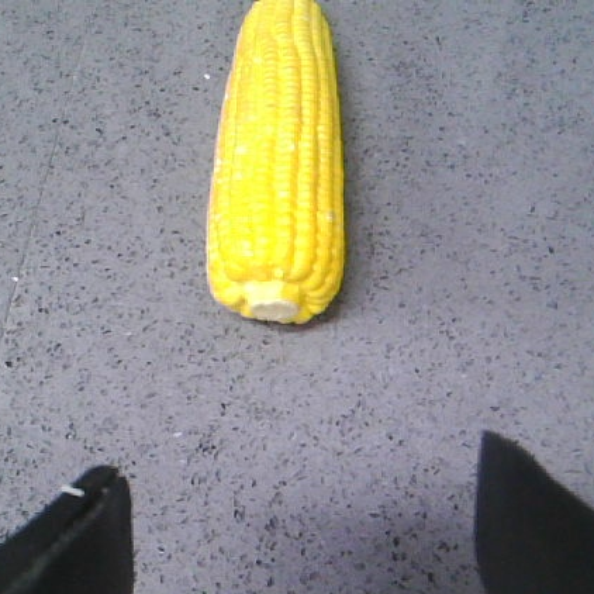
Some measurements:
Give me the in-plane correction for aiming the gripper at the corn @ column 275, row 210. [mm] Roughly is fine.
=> left: 11 millimeters, up: 22 millimeters
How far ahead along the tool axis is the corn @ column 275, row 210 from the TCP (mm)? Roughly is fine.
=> 143 millimeters
